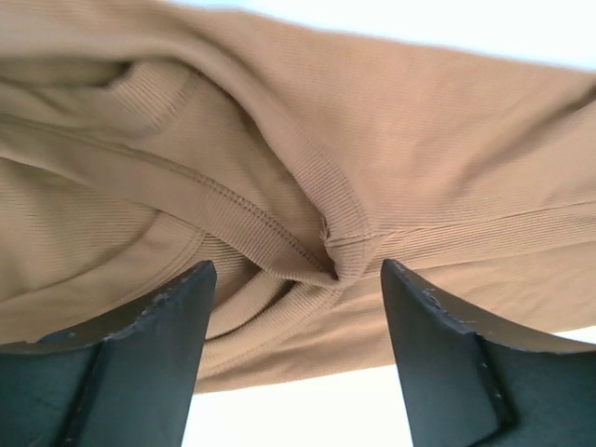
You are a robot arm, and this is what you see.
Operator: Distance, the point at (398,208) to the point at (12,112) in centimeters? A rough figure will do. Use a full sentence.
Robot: The point at (398,208) and the point at (12,112) are 19 cm apart.
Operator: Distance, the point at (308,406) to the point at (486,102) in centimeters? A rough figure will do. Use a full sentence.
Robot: The point at (308,406) and the point at (486,102) are 20 cm apart.
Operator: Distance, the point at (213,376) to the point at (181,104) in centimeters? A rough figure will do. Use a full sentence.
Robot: The point at (213,376) and the point at (181,104) are 14 cm apart.
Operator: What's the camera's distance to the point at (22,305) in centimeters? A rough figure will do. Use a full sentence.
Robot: Relative to the camera, the point at (22,305) sits at a depth of 16 cm.
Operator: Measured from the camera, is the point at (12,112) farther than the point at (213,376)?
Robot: No
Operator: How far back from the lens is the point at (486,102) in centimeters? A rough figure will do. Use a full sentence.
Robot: The point at (486,102) sits 20 cm from the camera.
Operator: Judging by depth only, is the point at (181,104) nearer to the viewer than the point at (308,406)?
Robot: Yes
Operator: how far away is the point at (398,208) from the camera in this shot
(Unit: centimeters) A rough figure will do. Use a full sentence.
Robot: The distance from the camera to the point at (398,208) comes out to 20 cm.
